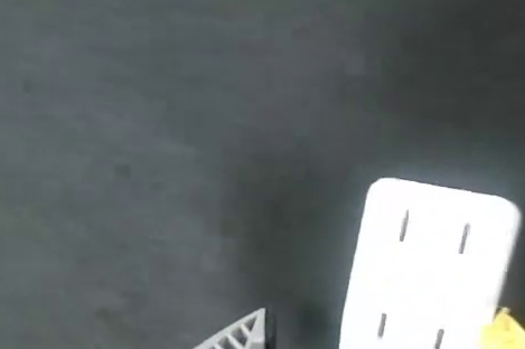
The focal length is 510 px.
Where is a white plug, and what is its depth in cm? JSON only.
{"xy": [436, 245], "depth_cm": 10.4}
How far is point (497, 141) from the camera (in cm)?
12.0
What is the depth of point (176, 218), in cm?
13.4
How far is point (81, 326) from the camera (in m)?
0.141
